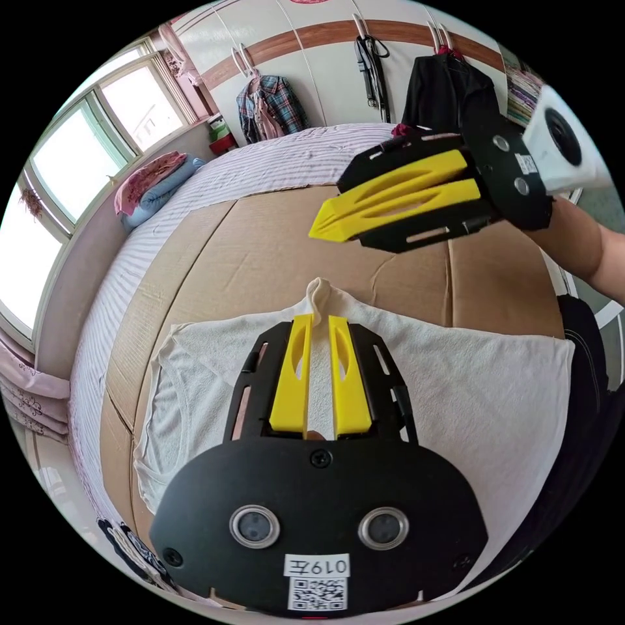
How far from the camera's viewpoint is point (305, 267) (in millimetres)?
358

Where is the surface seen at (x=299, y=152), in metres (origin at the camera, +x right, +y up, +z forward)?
(-0.077, 0.857, 0.726)

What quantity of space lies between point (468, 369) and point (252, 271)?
451 mm

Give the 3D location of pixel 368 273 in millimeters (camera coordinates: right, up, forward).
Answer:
(97, 78, 315)

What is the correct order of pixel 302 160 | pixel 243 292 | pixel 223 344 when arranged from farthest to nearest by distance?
pixel 302 160 → pixel 243 292 → pixel 223 344

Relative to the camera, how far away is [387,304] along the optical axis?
28.5cm

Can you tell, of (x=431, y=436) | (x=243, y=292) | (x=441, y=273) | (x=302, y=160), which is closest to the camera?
(x=431, y=436)

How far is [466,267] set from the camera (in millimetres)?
272

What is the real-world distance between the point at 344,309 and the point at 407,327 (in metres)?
0.102

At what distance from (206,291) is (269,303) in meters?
0.207

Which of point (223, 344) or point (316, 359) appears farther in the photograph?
point (223, 344)

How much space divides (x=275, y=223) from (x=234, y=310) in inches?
10.14

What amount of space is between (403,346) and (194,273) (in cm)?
55.6

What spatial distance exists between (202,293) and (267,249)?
20.4 cm

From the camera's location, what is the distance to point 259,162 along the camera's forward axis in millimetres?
803

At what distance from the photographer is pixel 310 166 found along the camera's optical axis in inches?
24.18

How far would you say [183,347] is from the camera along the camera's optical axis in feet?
1.145

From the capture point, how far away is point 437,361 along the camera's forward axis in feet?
0.745

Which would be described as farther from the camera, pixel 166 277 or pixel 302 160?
pixel 302 160

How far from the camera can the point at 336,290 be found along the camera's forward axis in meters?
0.305

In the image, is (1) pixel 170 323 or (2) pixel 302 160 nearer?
(1) pixel 170 323

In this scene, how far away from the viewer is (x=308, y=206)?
44.0cm

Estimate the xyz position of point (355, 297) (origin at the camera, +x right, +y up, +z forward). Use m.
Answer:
(0.068, 0.033, 0.302)
